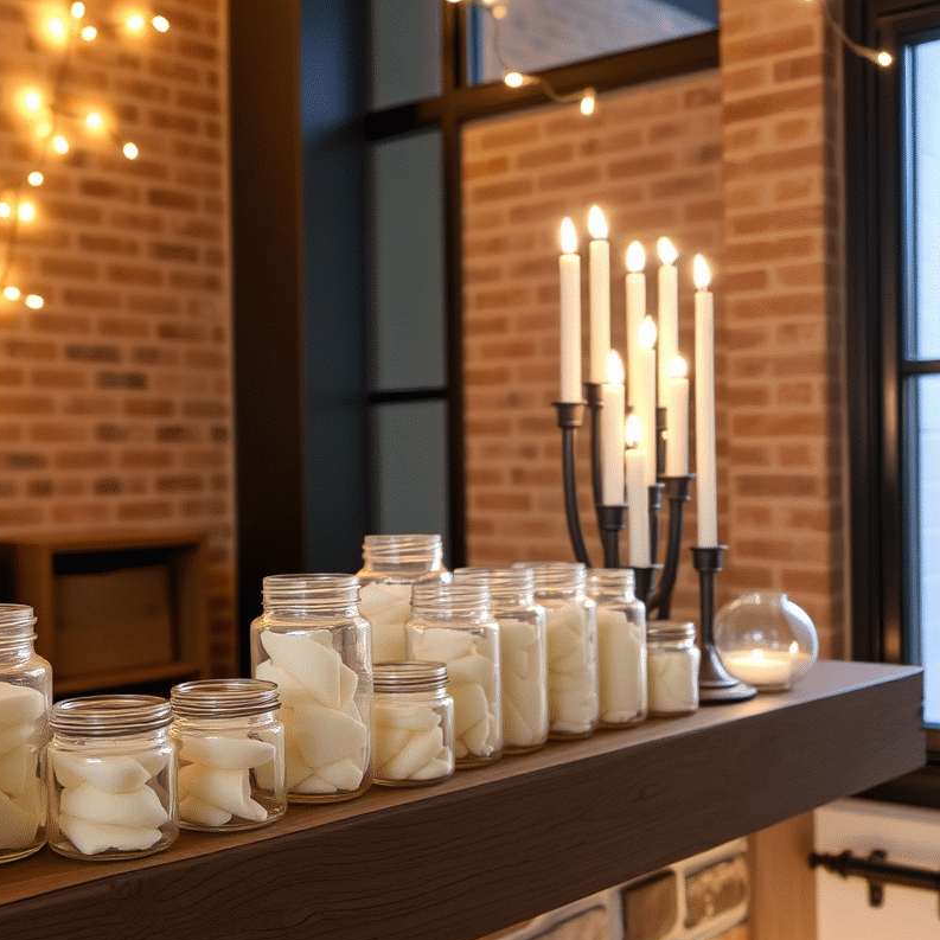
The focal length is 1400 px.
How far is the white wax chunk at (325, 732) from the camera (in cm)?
90.6
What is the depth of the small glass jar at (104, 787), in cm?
77.7
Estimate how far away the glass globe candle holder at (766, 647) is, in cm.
140.0
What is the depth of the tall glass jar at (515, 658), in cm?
107.7
